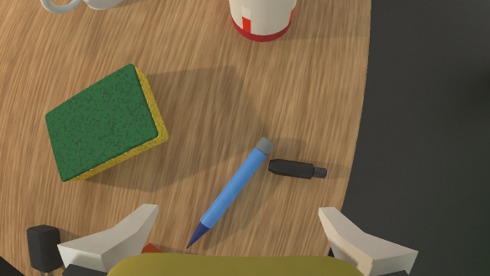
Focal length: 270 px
The depth at the sponge seen at (105, 124) is 22 centimeters.
The side offset from the fingertips to the plug seen at (44, 248) works out to 20 centimeters left.
Projected onto the approach axis, the distance from the fingertips to the bottle comes to 10 centimeters.
To be in line with the sponge seen at (105, 124), the fingertips should slide 12 centimeters left.
The gap between the jaw tips and point (327, 13) is about 24 centimeters.
The off-center distance of the plug seen at (296, 169) from the gripper centerline is 5 centimeters right.
The forward offset of the plug seen at (44, 248) from the gripper's fingertips along the approach axis is 7 centimeters.
Relative to the fingertips, the closer of the marker and point (329, 48) is the marker.
